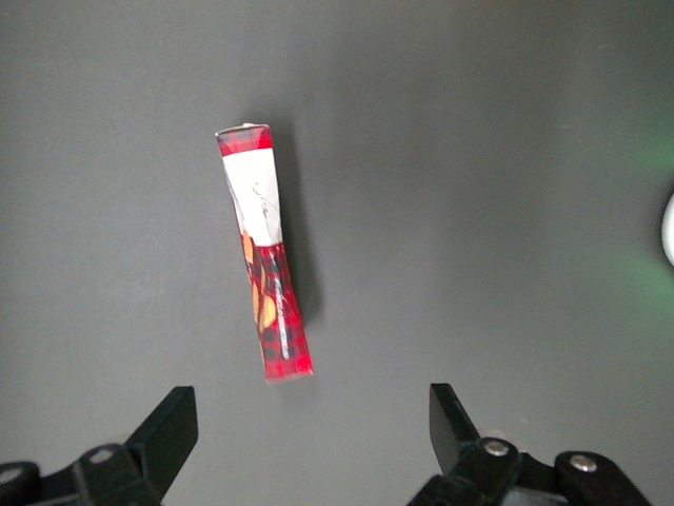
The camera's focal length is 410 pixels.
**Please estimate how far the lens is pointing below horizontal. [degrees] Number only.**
76

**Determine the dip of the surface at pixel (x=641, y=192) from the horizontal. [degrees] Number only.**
0

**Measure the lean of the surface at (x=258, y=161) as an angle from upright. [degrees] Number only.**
77

